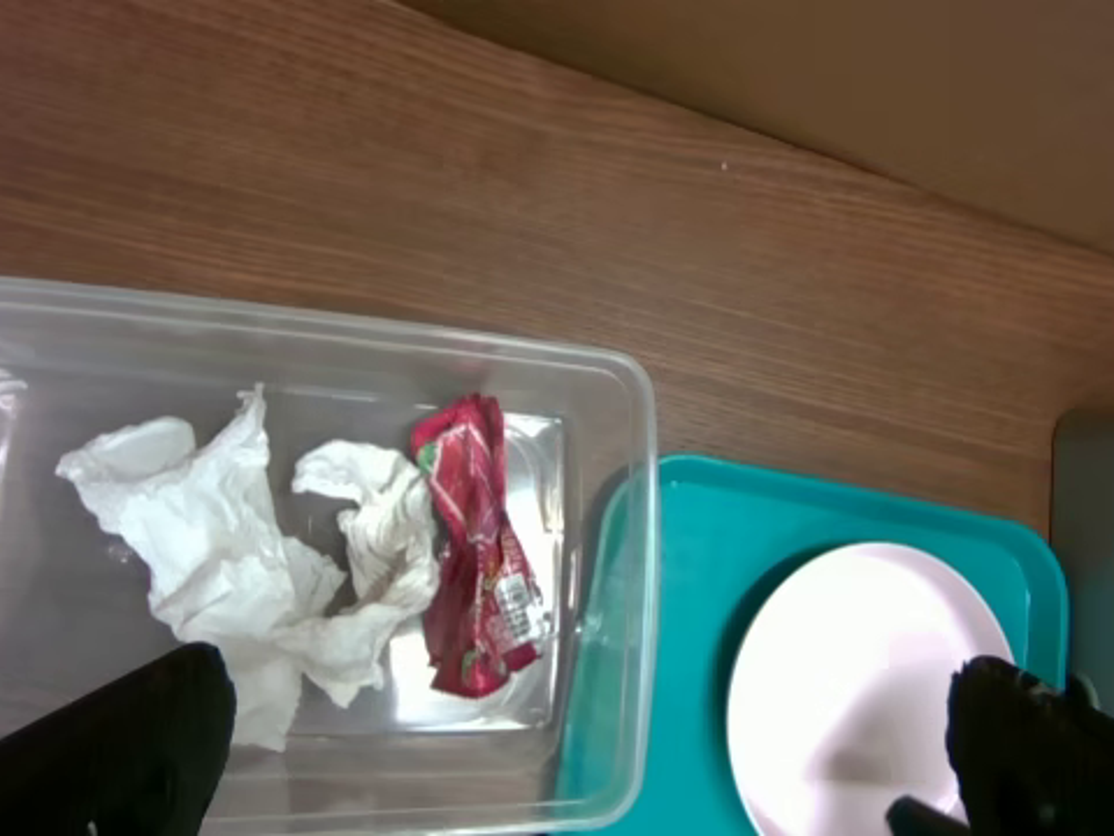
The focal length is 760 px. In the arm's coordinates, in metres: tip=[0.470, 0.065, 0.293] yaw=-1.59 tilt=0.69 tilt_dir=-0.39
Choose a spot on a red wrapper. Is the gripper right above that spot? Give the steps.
Red wrapper: at (481, 623)
Going straight down, the gripper lands at: (430, 590)
Offset right in the image ≈ 0.023 m
Offset up in the image ≈ -0.016 m
Image right, in the arm's axes = (cos(yaw), sin(yaw)) = (cos(-1.59), sin(-1.59)) = (-0.019, -1.000)
Image up, in the arm's axes = (-sin(yaw), cos(yaw)) = (1.000, -0.019)
Move = offset right × image right + offset up × image up = 0.023 × (-0.019, -1.000) + (-0.016) × (1.000, -0.019) = (-0.016, -0.023) m
New position = tip + move = (0.470, 0.065) + (-0.016, -0.023) = (0.454, 0.042) m
Length of the move = √((-0.016)² + (-0.023)²) = 0.028 m
Lined up (within 0.02 m)? 0.028 ≥ 0.02, so no
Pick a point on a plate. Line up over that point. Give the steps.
Plate: at (866, 628)
Going straight down, the gripper lands at: (430, 590)
Offset right in the image ≈ 0.247 m
Offset up in the image ≈ -0.025 m
Image right, in the arm's axes = (cos(yaw), sin(yaw)) = (cos(-1.59), sin(-1.59)) = (-0.019, -1.000)
Image up, in the arm's axes = (-sin(yaw), cos(yaw)) = (1.000, -0.019)
Move = offset right × image right + offset up × image up = 0.247 × (-0.019, -1.000) + (-0.025) × (1.000, -0.019) = (-0.030, -0.247) m
New position = tip + move = (0.470, 0.065) + (-0.030, -0.247) = (0.440, -0.182) m
Length of the move = √((-0.030)² + (-0.247)²) = 0.249 m
Already lined up (within 0.02 m)? 0.249 ≥ 0.02, so no
